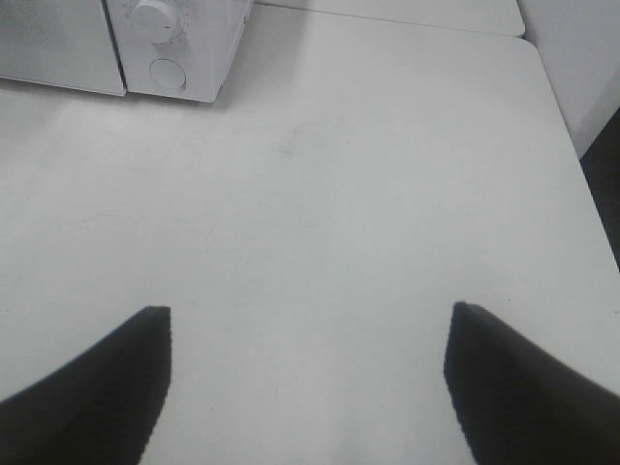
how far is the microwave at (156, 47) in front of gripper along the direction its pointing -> Around 39.4 cm.
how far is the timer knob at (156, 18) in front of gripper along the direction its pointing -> Around 35.9 cm.
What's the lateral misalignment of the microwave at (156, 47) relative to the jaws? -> Left by 13.9 cm.
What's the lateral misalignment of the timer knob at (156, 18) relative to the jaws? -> Left by 12.6 cm.
